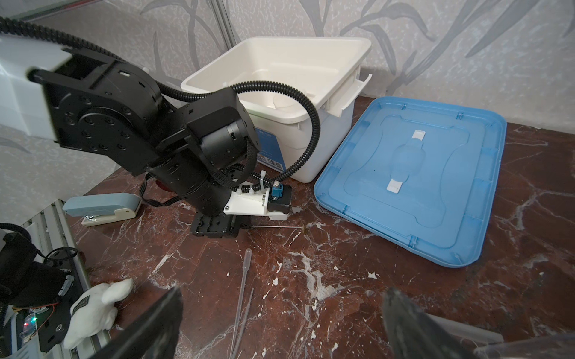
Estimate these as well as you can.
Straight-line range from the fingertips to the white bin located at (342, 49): 0.426 metres.
